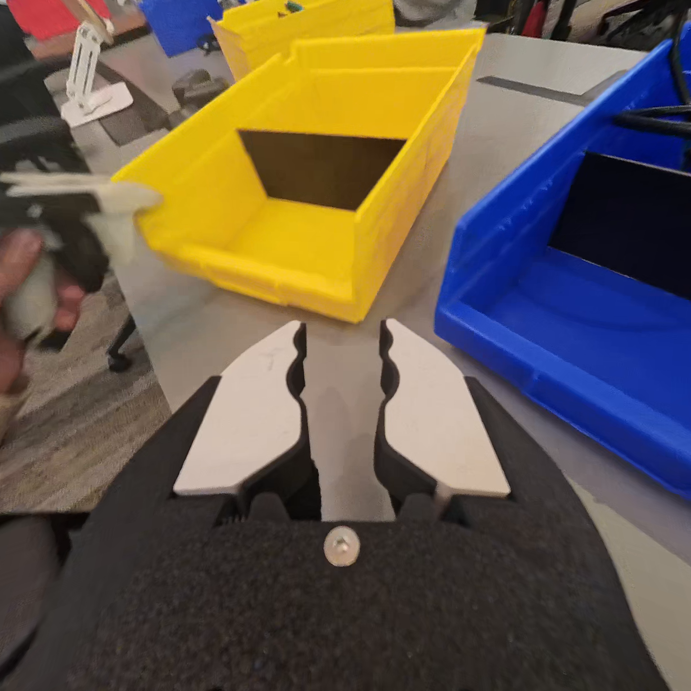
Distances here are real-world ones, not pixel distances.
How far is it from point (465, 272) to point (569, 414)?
94 millimetres

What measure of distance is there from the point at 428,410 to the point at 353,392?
5.29 inches

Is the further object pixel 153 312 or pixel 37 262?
pixel 153 312

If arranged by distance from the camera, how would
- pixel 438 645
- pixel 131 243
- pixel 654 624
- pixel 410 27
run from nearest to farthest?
pixel 438 645, pixel 654 624, pixel 131 243, pixel 410 27

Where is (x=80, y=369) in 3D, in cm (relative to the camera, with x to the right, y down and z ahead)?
(-105.7, 9.6, 115.8)

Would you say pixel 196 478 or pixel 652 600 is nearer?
pixel 196 478

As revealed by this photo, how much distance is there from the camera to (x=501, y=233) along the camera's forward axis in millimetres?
174

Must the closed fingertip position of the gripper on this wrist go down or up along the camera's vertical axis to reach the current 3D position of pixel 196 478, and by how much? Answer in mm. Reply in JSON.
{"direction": "down", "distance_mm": 39}

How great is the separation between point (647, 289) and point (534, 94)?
0.355 metres

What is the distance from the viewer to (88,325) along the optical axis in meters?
1.288

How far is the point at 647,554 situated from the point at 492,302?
0.548ft

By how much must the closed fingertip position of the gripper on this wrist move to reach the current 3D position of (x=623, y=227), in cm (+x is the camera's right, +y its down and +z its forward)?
(19.9, -7.4, 6.3)

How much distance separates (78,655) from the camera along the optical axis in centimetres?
3.8

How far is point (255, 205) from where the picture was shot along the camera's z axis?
1.108 ft

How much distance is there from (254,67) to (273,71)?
255 millimetres

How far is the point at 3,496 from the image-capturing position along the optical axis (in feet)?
3.051

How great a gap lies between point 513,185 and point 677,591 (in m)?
0.212

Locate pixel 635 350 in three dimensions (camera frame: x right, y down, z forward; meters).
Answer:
(0.197, 0.003, 0.197)

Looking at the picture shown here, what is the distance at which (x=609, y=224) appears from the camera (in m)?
0.211

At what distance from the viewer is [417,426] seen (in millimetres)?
76

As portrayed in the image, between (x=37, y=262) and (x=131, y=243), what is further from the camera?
(x=131, y=243)

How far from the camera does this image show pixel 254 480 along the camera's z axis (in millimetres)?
63

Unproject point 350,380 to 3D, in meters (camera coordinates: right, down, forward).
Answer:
(0.004, 0.026, 0.218)

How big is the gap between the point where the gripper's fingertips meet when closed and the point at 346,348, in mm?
91

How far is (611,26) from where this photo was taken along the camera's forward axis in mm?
2041

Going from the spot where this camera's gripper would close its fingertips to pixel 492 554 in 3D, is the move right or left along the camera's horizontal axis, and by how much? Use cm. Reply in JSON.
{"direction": "right", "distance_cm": 2.5}

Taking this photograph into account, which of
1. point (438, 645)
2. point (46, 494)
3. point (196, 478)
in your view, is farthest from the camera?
point (46, 494)
